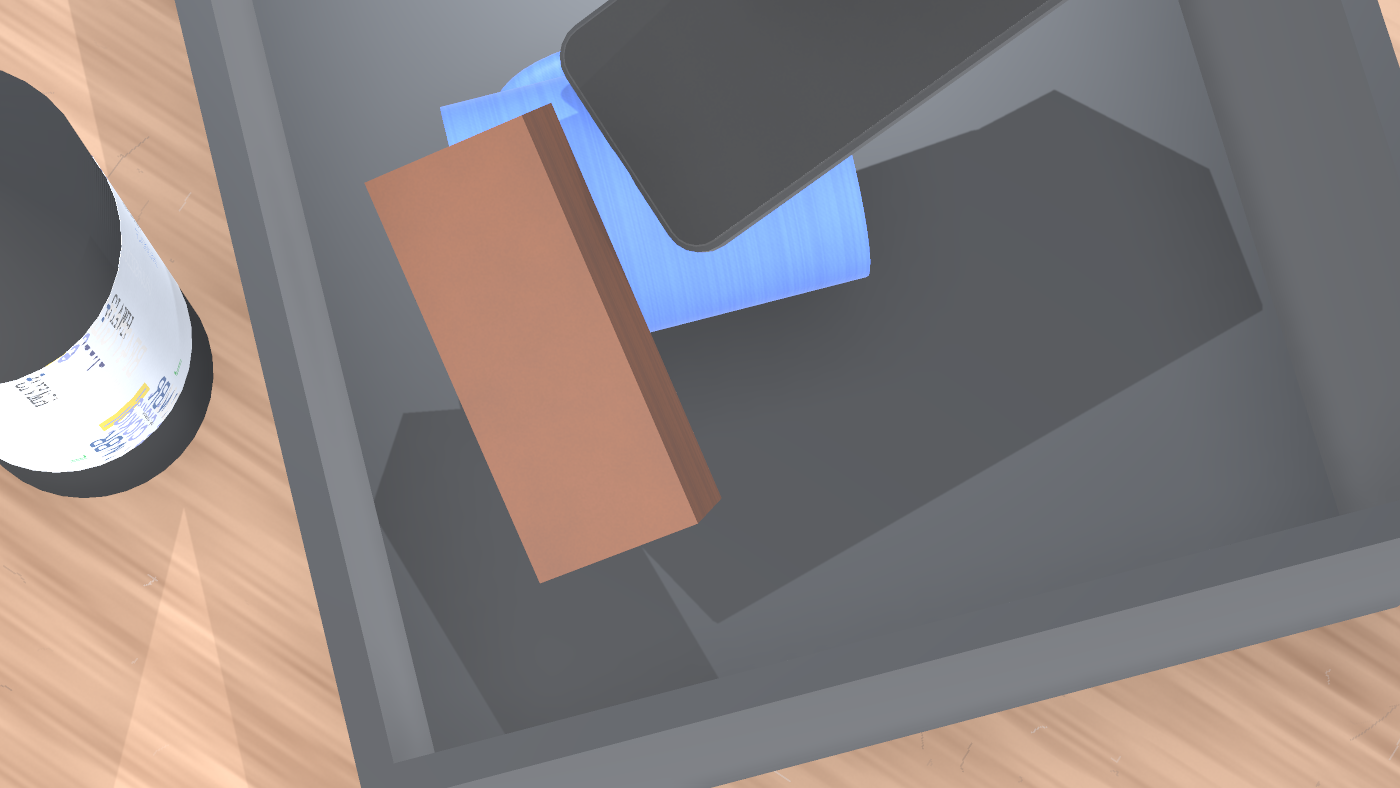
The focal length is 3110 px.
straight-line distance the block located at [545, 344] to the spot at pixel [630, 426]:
3.2 cm.
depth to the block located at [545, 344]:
84.6 cm.
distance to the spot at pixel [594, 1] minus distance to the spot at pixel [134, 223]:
13.4 cm.
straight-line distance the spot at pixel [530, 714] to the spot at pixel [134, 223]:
19.5 cm.
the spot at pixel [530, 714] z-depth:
92.9 cm.
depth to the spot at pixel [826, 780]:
92.7 cm.
